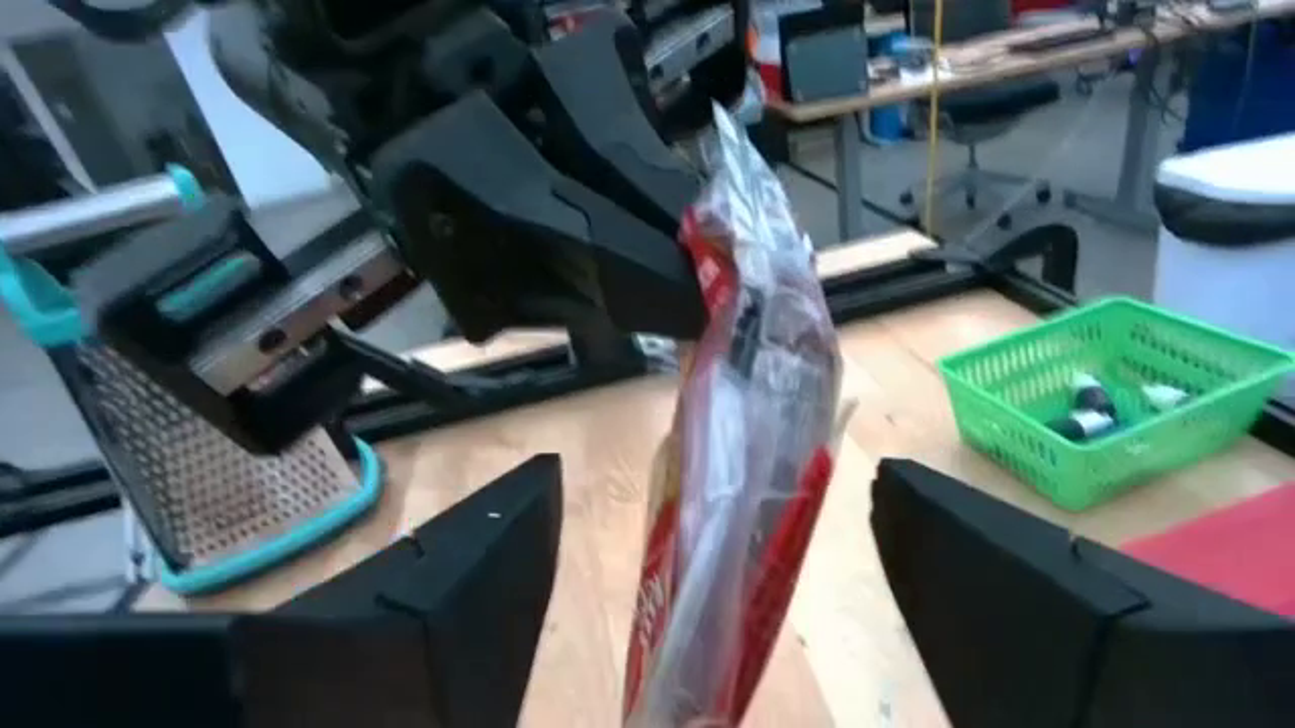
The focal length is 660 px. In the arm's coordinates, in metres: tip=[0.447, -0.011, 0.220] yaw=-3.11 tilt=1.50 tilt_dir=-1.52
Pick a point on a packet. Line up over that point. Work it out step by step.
Packet: pixel (739, 456)
Where the gripper would land: (713, 480)
Error right in the image ~ 0.004 m
Error up in the image ~ -0.017 m, ignoring height (the point only appears above the landing spot because of the viewpoint)
Image right, in the arm's axes = (cos(yaw), sin(yaw)) = (cos(-3.11), sin(-3.11)) = (-1.000, -0.032)
Image up, in the arm's axes = (-sin(yaw), cos(yaw)) = (0.032, -1.000)
Move = error right * image right + error up * image up = 0.004 * (-1.000, -0.032) + (-0.017) * (0.032, -1.000) = (-0.005, 0.017) m
Target = tip + move = (0.447, -0.011) + (-0.005, 0.017) = (0.442, 0.006) m
Length of the move = sqrt((-0.005)**2 + 0.017**2) = 0.018 m
Lined up already (within 0.02 m)? 0.018 < 0.02, so yes
